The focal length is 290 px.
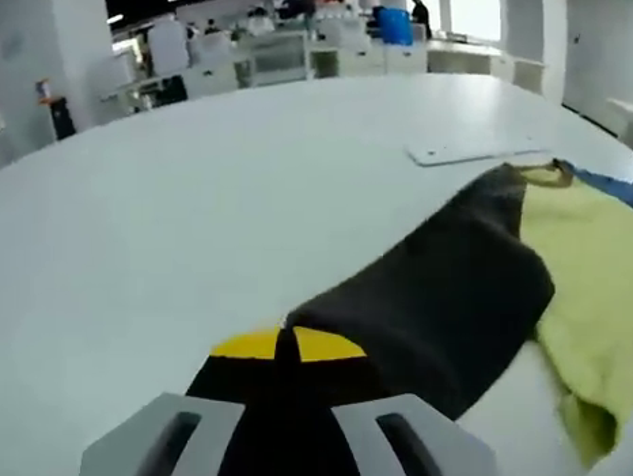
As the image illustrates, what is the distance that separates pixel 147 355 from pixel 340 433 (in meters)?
0.177

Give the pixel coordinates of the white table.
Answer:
(181, 214)

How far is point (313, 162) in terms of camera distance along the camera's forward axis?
14.77 inches

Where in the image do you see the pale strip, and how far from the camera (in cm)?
[476,153], 36.7 cm

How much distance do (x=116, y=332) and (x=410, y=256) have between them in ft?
0.809

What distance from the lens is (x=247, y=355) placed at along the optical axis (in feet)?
0.300

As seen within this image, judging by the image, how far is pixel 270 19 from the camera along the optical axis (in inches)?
174.03

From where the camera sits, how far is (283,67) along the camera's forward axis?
1.782 meters

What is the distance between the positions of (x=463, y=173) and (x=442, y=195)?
0.220 ft

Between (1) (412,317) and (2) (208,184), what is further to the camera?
(2) (208,184)

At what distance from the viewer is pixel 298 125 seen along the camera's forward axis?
491 mm

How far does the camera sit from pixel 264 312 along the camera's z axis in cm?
20.4

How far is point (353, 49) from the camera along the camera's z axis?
180.6 cm

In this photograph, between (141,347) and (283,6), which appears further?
(283,6)

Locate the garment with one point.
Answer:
[573,280]

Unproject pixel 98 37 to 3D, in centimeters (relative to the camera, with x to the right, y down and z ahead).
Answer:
(-192.8, -176.1, 154.2)

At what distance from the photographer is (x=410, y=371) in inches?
5.70

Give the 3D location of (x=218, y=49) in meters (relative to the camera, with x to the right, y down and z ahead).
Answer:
(-0.699, -1.370, 1.695)

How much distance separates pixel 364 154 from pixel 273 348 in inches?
13.20

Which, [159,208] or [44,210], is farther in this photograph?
[44,210]
